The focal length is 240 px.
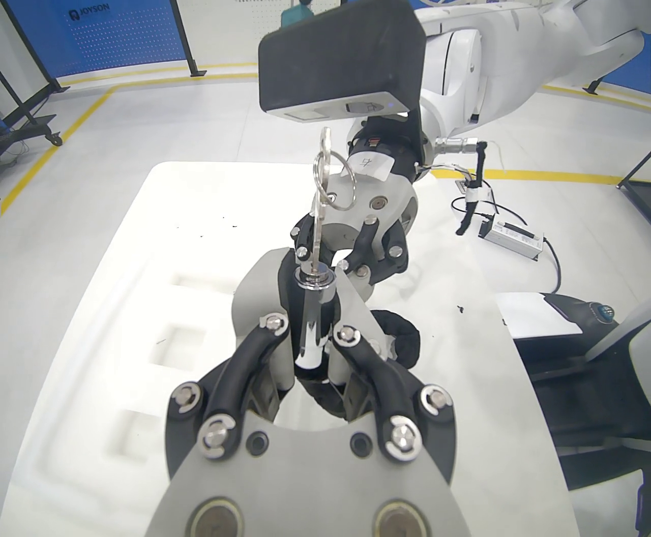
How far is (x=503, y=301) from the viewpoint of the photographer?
629 millimetres

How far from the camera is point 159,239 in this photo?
38.5cm

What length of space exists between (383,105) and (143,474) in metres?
0.337

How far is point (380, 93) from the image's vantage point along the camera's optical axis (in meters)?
0.084

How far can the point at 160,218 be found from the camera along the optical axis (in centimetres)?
40.9

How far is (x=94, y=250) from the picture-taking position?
3.700 ft

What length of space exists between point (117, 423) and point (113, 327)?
11.9 centimetres

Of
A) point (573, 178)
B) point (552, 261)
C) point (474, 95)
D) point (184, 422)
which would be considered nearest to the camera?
point (184, 422)

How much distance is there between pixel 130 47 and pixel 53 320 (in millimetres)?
2722

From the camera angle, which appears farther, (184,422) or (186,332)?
(186,332)

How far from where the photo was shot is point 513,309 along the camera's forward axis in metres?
0.611

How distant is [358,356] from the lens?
79mm

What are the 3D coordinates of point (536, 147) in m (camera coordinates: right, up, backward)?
(1.695, 0.947, -1.707)

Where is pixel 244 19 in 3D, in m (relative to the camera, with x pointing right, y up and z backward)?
(-0.597, 2.275, -2.022)

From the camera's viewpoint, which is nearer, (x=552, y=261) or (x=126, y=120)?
(x=552, y=261)

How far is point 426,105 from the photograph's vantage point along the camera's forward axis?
174mm

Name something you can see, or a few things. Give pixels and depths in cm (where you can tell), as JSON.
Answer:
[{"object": "short chrome lock cylinder", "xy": [310, 326], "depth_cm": 10.1}, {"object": "wire key ring", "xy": [332, 178]}]

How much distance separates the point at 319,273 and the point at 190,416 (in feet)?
0.205
